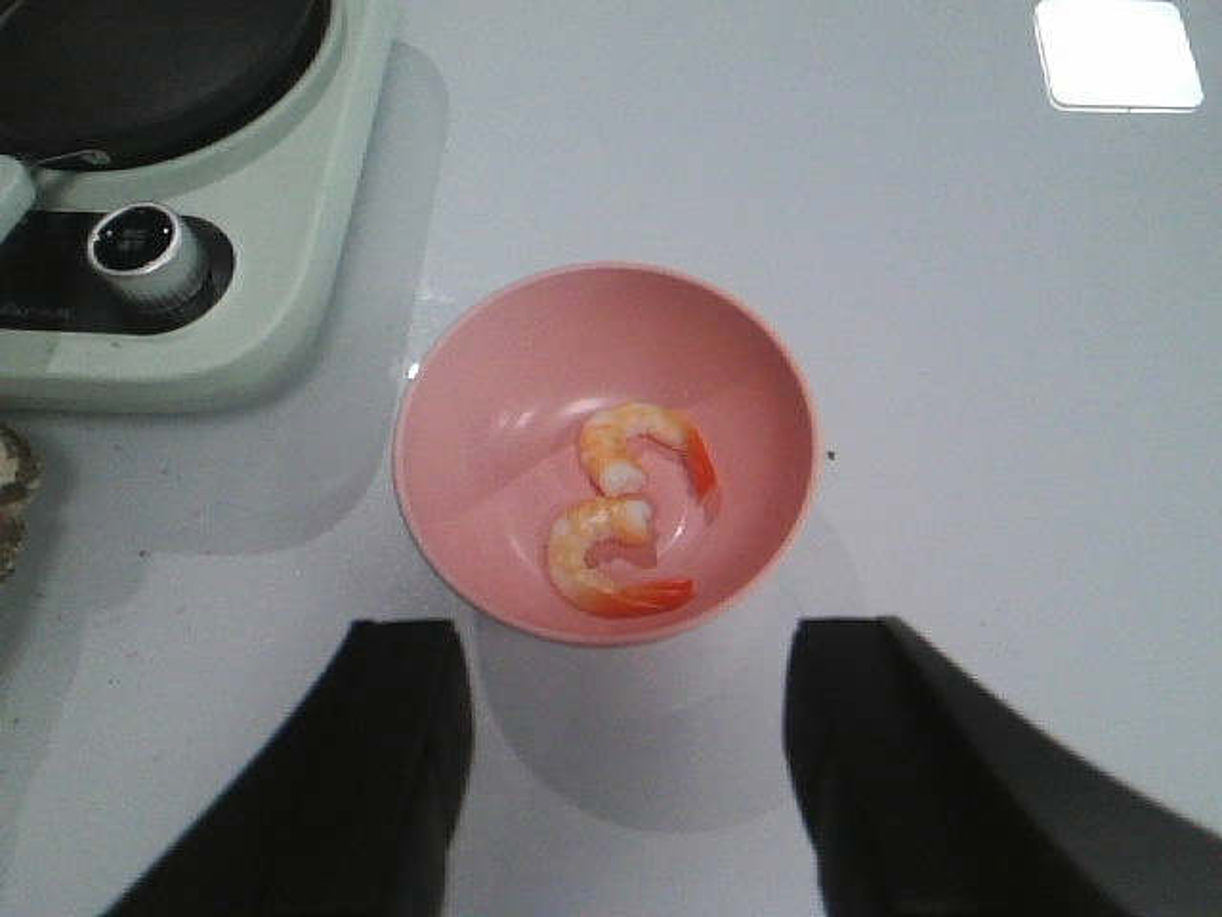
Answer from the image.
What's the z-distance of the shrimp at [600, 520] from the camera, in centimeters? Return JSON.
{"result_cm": 33.0}

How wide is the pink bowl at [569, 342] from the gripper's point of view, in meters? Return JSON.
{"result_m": 0.132}

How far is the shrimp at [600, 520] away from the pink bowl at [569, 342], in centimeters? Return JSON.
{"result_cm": 6.5}

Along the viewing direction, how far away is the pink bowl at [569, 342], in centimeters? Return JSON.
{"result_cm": 34.0}

